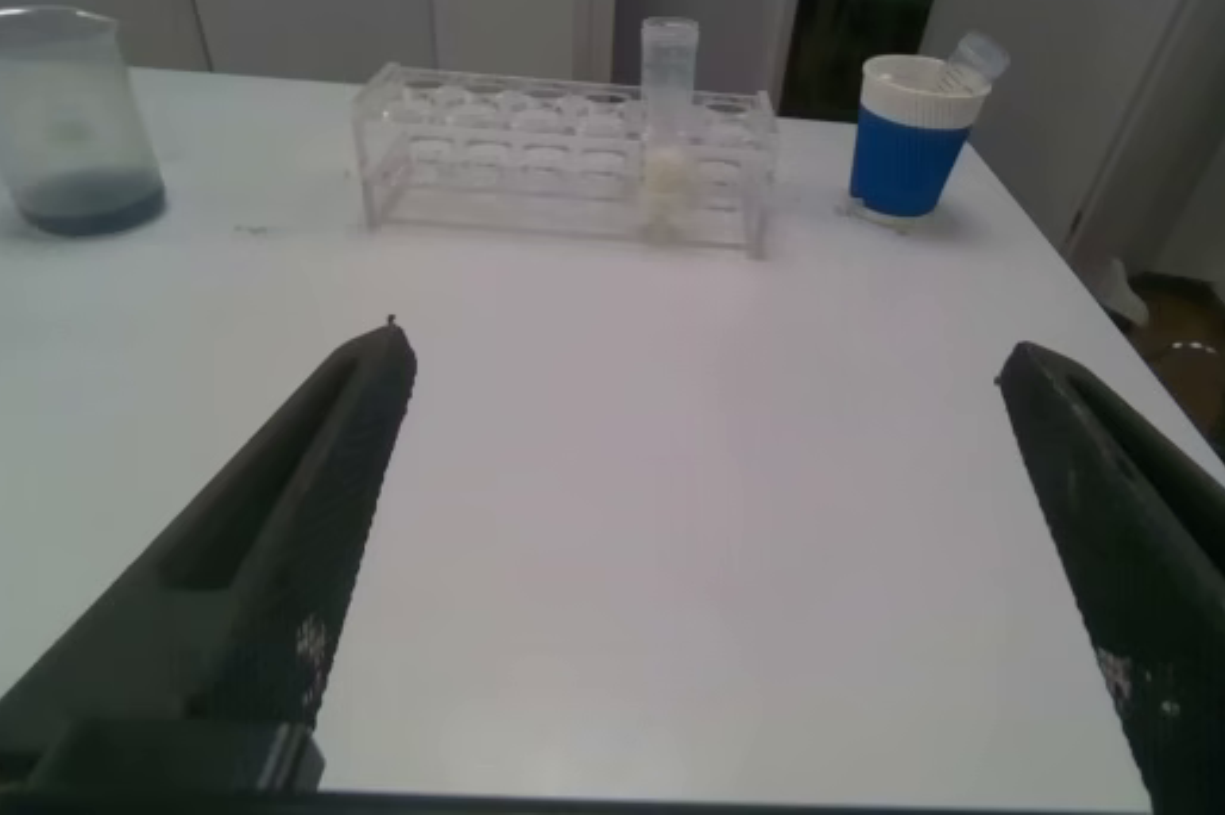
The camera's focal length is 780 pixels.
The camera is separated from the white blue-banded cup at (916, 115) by 45.6 cm.
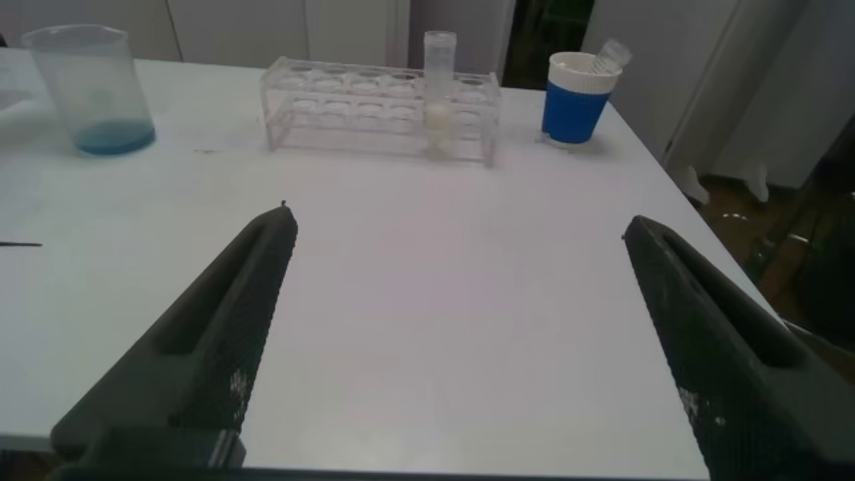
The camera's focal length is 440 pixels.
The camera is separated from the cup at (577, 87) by 45.4 cm.
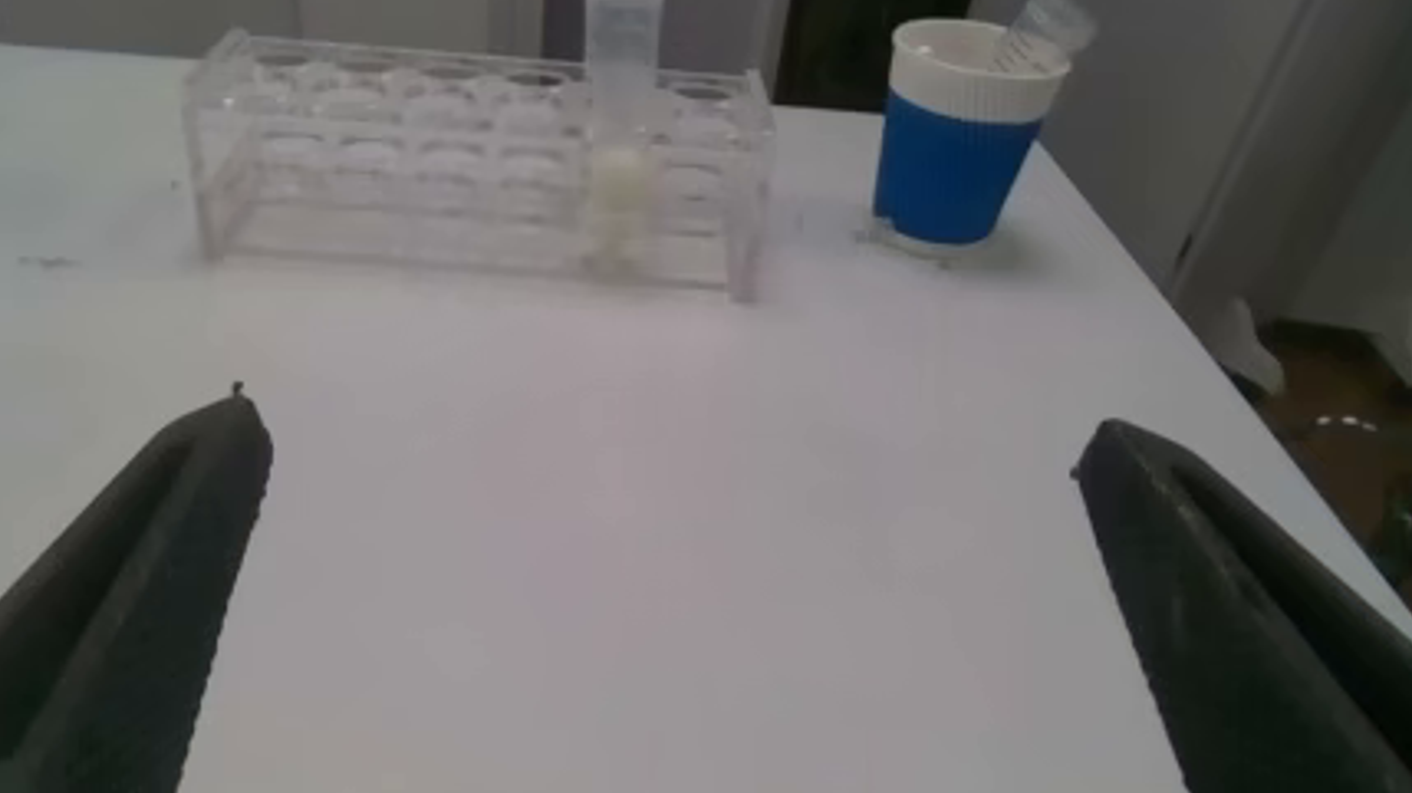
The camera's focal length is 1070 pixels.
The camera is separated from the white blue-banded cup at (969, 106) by 45.5 cm.
